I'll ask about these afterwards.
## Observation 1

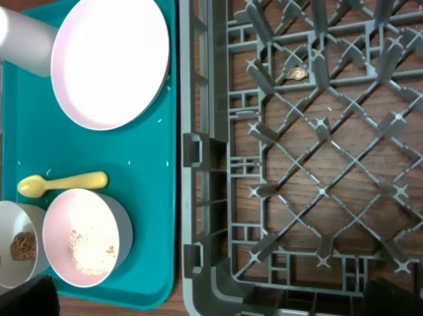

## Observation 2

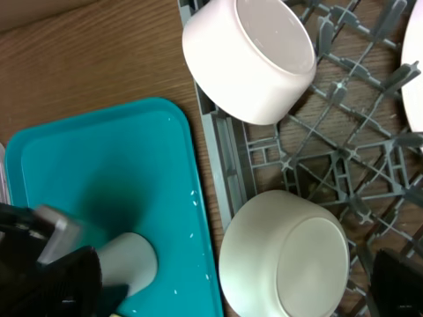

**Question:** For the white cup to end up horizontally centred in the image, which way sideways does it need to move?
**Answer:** Left.

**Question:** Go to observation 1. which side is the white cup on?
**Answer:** Left.

